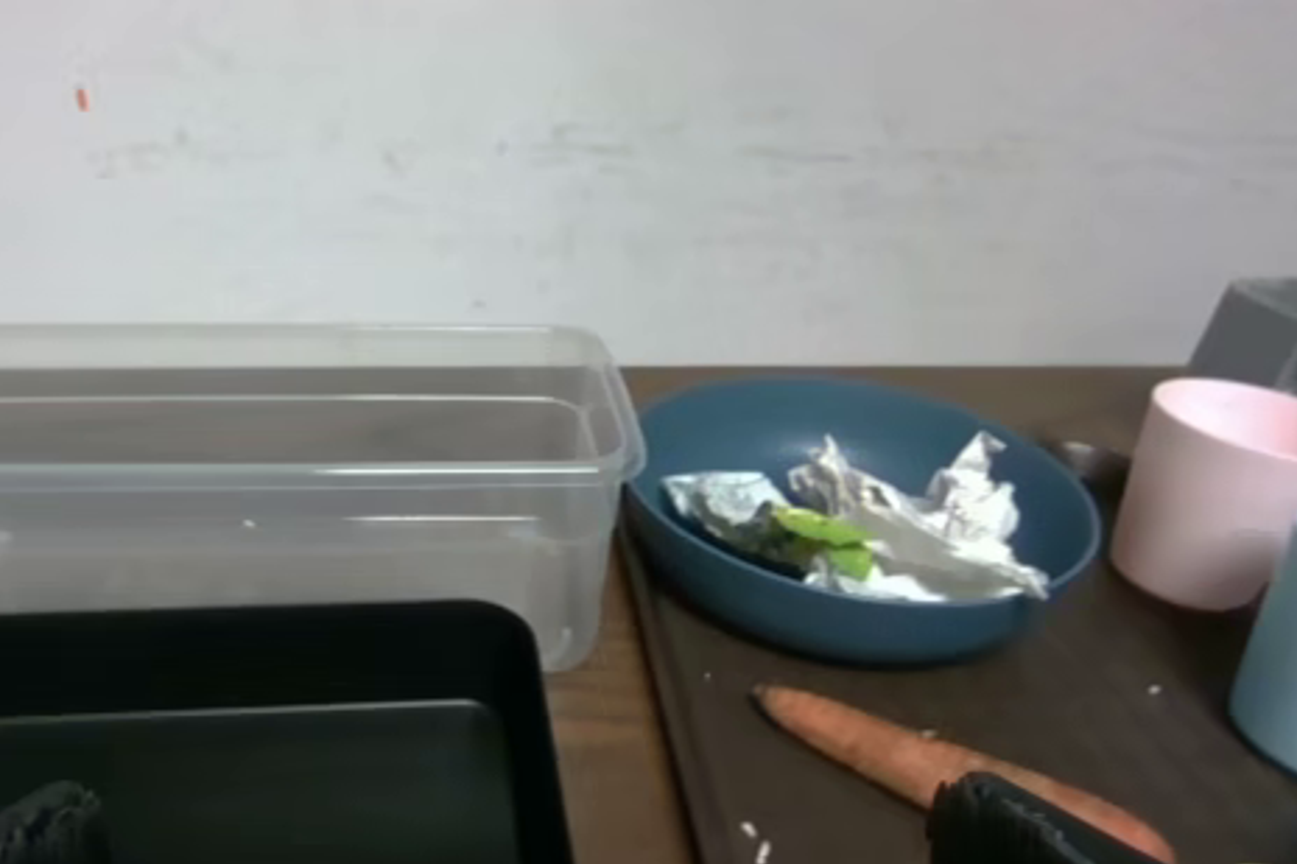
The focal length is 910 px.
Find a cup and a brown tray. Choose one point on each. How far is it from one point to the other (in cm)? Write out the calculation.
Cup: at (1214, 529), depth ≈ 37.3 cm
Brown tray: at (1088, 703), depth ≈ 34.7 cm
Gap across the image ≈ 9.5 cm
Depth gap = 37.3 - 34.7 = 2.6 cm
Straight-line distance = √(gap across the image² + depth gap²) = √(9.5² + 2.6²) = 9.8 cm
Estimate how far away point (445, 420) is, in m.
0.424
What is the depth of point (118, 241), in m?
0.567
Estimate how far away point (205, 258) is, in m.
0.575
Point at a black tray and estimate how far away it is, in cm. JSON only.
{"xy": [306, 745], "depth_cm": 32.0}
